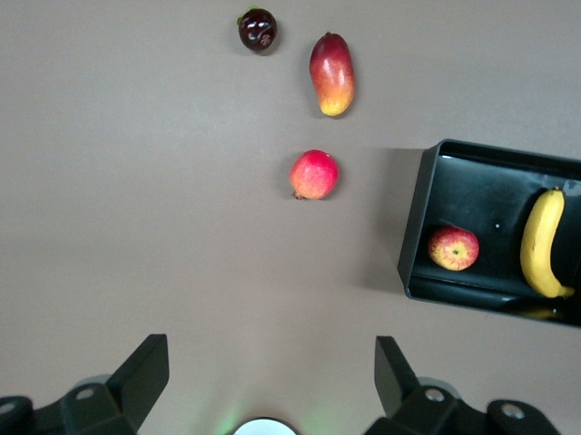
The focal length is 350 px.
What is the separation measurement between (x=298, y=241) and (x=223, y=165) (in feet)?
0.625

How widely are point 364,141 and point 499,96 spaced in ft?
0.756

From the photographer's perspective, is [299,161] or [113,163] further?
[113,163]

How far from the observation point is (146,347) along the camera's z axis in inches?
5.32

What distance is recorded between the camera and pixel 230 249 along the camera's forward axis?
2.138 feet

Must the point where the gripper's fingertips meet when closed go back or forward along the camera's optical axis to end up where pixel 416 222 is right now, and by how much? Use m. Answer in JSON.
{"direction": "forward", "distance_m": 0.385}

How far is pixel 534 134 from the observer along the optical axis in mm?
580

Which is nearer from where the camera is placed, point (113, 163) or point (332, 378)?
point (113, 163)

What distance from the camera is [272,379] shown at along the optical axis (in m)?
0.691

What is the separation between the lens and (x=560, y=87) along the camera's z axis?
1.853 feet

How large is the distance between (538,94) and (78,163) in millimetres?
807

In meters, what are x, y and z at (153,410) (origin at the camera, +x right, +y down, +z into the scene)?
(-0.289, 0.392, 0.724)

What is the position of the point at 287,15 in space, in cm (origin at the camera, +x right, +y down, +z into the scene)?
(-1.0, -33.9, 57.5)

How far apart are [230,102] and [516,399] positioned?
0.763 meters

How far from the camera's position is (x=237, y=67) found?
0.595 metres

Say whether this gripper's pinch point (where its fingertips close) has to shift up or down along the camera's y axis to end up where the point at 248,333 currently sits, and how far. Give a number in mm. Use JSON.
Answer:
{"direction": "down", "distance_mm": 155}

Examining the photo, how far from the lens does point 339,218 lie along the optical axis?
0.627 m

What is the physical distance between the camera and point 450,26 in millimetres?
560

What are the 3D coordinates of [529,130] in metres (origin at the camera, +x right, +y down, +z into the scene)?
(0.393, -0.152, 0.580)

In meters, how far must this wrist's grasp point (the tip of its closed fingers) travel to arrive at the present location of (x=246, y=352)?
0.562

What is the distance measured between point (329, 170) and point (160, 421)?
0.625 meters

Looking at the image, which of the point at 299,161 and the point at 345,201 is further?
the point at 345,201

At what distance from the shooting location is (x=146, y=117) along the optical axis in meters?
0.621

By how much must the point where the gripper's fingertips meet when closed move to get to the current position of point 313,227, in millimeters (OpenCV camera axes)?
(47, -52, 469)

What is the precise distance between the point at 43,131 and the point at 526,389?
1020 mm
